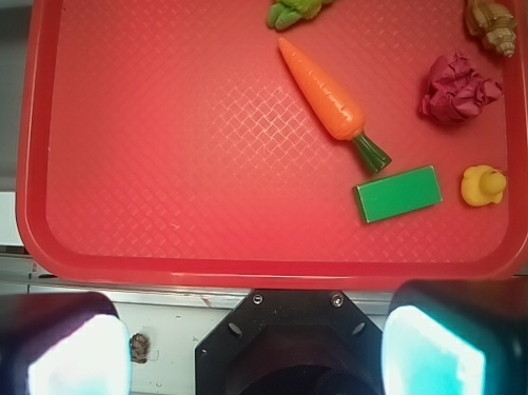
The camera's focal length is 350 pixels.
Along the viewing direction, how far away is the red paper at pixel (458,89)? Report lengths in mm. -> ~245 mm
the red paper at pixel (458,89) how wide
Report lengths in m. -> ~0.05 m
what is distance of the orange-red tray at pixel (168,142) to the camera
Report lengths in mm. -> ~281 mm
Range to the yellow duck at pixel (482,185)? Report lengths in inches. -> ~10 in
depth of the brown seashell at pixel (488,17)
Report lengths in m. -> ~0.25 m
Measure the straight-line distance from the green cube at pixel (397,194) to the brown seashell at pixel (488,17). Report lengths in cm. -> ~16 cm
